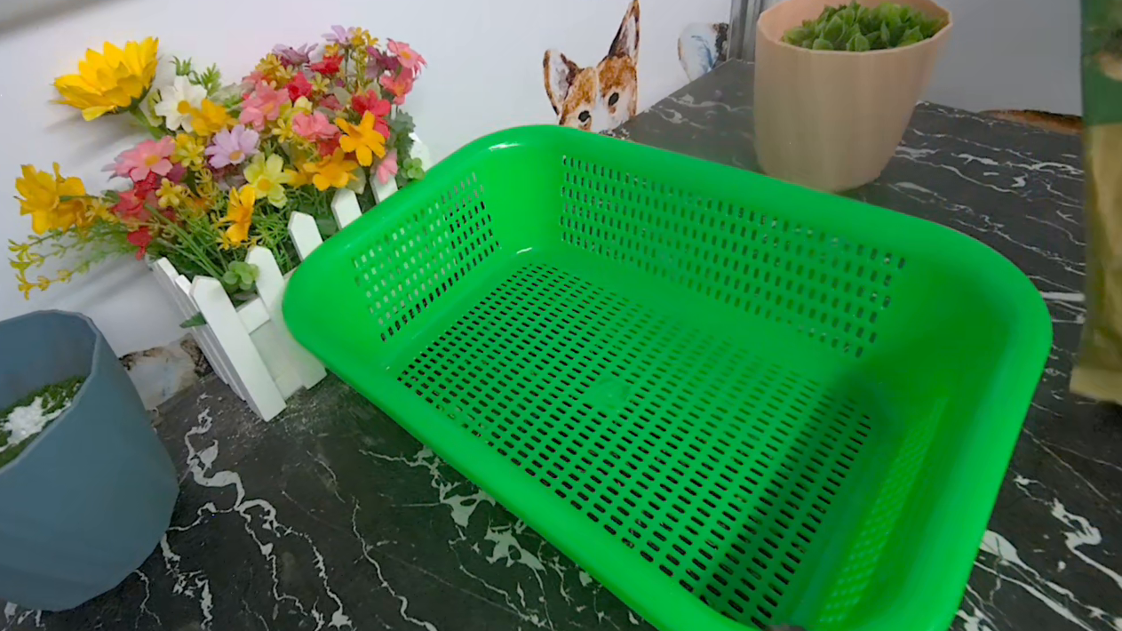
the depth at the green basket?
409 mm

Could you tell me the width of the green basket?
373 mm

